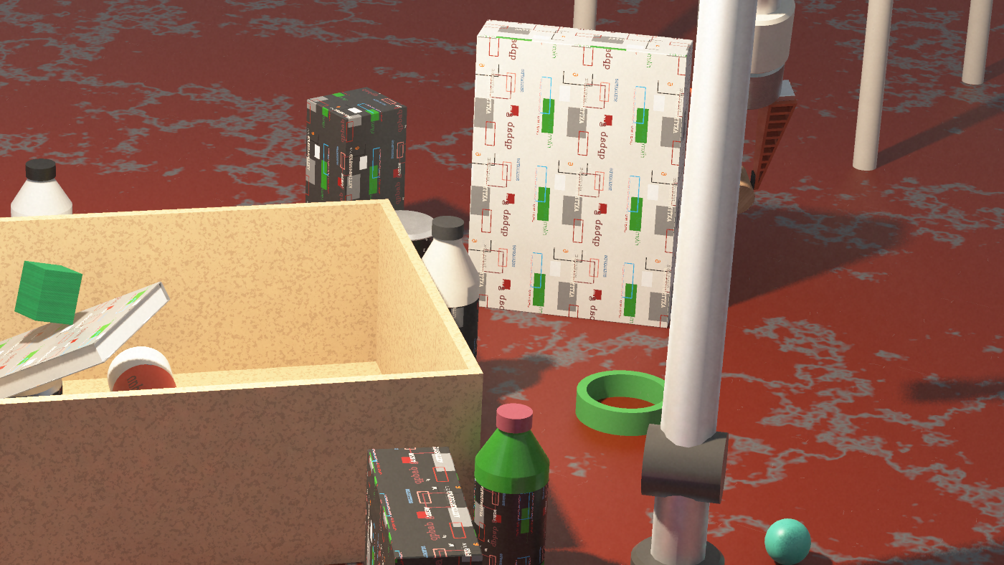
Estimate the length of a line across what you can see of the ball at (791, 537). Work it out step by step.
Actual span ≈ 3.9 cm
Edge pixels: (771, 558), (803, 526)
Span in pixels = √((803 − 771)² + (558 − 526)²) = 45 px
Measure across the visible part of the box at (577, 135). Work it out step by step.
Actual span ≈ 29.9 cm
Edge pixels: (561, 315), (587, 30)
Span in pixels = √((587 − 561)² + (315 − 30)²) = 286 px
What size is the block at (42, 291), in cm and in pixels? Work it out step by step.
Actual span ≈ 5.3 cm
Edge pixels: (19, 287), (77, 298)
Span in pixels = √((77 − 19)² + (298 − 287)²) = 59 px
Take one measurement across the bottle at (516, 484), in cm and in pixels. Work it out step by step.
Actual span ≈ 6.1 cm
Edge pixels: (474, 483), (548, 486)
Span in pixels = √((548 − 474)² + (486 − 483)²) = 74 px
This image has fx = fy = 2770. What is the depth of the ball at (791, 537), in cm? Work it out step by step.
Depth = focal length × actual span / span in pixels = 2770 × 3.9 / 45 = 240.1 cm
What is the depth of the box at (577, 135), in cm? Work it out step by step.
Depth = focal length × actual span / span in pixels = 2770 × 29.9 / 286 = 289.6 cm
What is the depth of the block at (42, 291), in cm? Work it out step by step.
Depth = focal length × actual span / span in pixels = 2770 × 5.3 / 59 = 248.8 cm
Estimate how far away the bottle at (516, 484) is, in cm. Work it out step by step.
Depth = focal length × actual span / span in pixels = 2770 × 6.1 / 74 = 228.3 cm
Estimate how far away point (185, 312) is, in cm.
265.5
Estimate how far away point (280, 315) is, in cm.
267.9
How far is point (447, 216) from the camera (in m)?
2.599
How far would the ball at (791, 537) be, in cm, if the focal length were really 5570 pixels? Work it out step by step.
Depth = focal length × actual span / span in pixels = 5570 × 3.9 / 45 = 482.7 cm
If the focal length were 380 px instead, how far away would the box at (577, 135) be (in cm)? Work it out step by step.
Depth = focal length × actual span / span in pixels = 380 × 29.9 / 286 = 39.7 cm
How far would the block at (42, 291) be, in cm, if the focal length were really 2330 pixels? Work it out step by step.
Depth = focal length × actual span / span in pixels = 2330 × 5.3 / 59 = 209.3 cm
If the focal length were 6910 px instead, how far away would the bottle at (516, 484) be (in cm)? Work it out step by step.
Depth = focal length × actual span / span in pixels = 6910 × 6.1 / 74 = 569.6 cm
